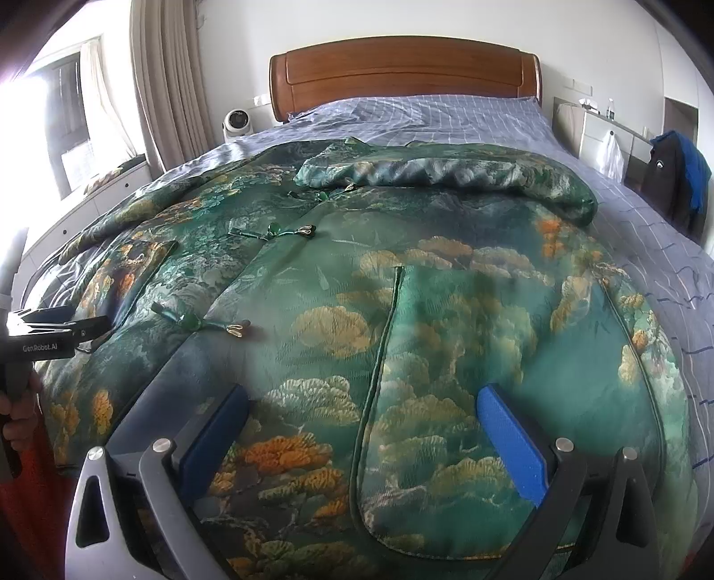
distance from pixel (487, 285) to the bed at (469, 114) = 1473 millimeters
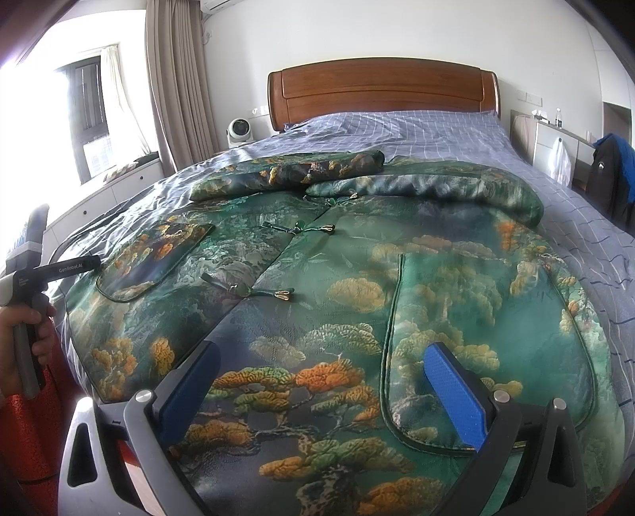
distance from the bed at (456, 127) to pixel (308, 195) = 1422 millimeters
